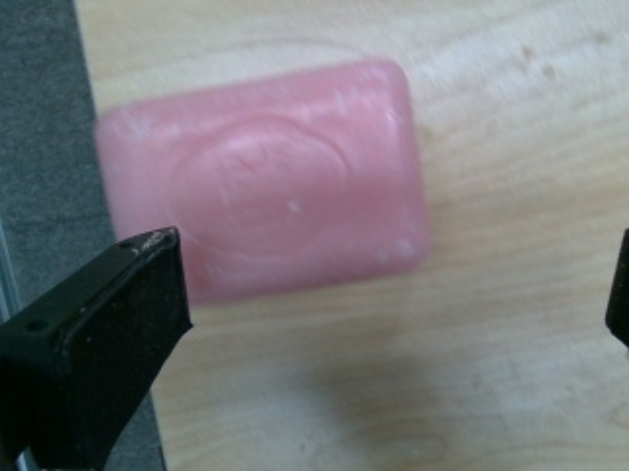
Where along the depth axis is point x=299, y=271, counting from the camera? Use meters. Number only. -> 0.110
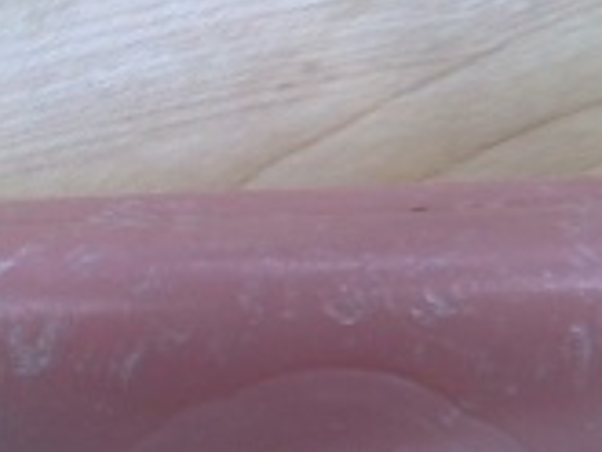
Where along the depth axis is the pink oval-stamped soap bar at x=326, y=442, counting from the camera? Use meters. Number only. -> 0.070
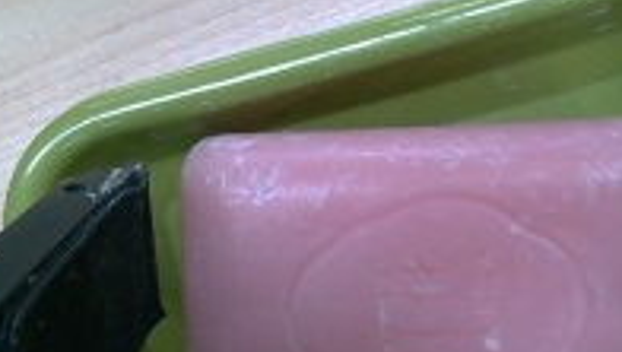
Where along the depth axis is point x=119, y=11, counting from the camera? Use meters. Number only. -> 0.147
